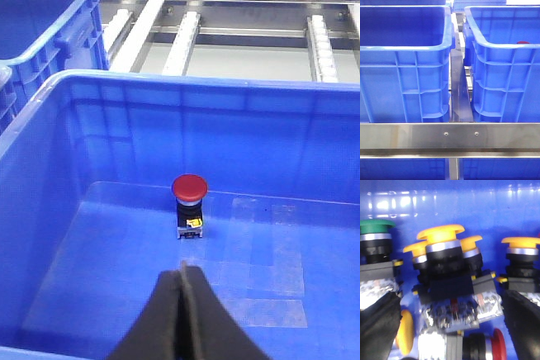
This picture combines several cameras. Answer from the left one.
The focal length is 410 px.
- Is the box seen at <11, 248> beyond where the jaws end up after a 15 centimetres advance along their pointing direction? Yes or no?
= Yes.
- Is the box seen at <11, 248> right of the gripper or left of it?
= left
